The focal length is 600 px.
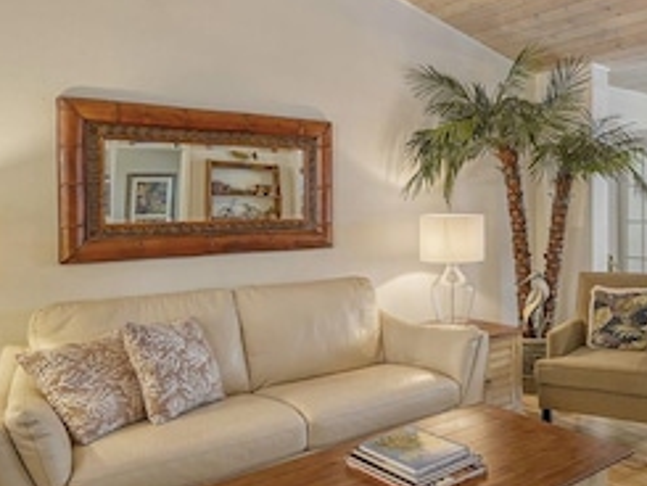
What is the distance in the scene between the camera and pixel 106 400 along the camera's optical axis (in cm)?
256

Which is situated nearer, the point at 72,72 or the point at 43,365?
the point at 43,365

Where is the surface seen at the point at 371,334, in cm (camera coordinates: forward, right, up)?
(347, 31, -52)

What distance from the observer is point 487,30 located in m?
4.08

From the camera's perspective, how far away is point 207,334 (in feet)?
10.1

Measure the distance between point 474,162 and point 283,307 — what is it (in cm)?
189

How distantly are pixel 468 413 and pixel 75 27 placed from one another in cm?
250

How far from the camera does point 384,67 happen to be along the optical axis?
394cm

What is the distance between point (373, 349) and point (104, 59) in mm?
1981

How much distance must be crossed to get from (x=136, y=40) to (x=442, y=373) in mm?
2250

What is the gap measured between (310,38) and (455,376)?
2142 millimetres

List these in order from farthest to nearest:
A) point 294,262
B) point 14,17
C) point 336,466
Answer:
point 294,262, point 14,17, point 336,466

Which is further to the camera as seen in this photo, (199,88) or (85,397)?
(199,88)

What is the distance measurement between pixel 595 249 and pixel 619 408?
1824 mm

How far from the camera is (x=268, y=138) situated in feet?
11.7

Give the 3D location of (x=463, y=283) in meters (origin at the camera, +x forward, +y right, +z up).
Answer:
(3.88, 0.96, -0.27)

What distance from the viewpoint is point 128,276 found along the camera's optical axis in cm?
331

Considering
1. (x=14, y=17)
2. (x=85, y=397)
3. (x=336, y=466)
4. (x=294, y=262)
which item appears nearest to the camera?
(x=336, y=466)

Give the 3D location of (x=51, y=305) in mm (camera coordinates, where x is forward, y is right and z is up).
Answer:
(3134, -1137, -275)

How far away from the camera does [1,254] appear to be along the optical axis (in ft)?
10.1

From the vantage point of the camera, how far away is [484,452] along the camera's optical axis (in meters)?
2.03

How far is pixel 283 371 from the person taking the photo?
320cm

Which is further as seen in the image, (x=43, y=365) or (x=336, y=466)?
(x=43, y=365)
